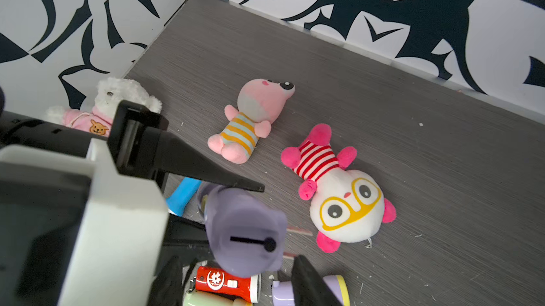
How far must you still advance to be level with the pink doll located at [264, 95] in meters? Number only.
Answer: 0.361
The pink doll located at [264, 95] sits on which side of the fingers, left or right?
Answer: right
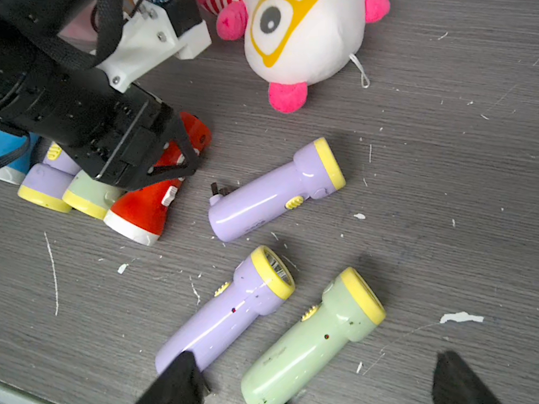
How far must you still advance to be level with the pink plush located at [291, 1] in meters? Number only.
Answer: 0.254
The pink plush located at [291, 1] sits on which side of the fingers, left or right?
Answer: left
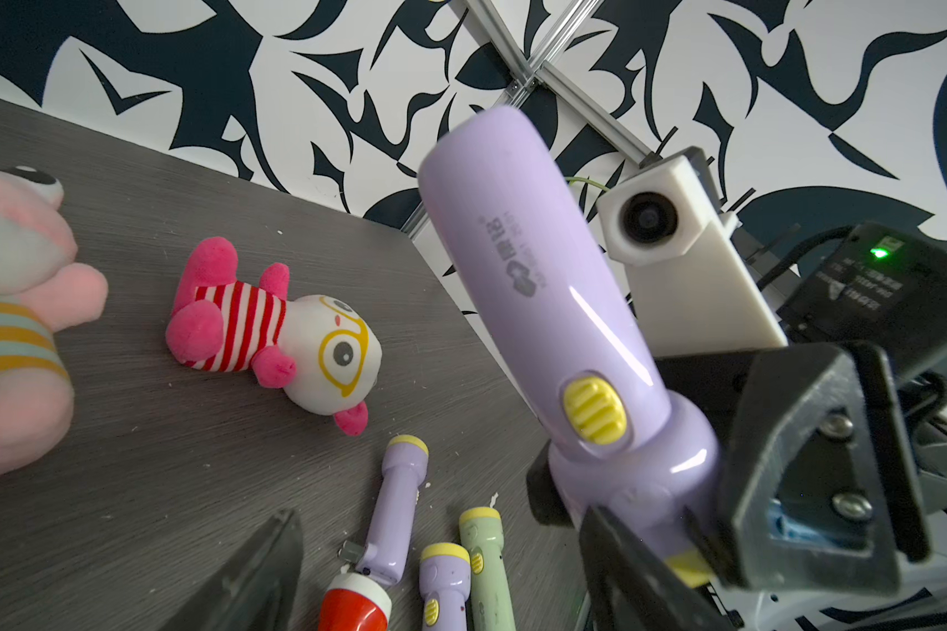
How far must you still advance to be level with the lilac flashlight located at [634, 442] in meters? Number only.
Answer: 0.006
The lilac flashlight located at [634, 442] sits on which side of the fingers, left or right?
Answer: right
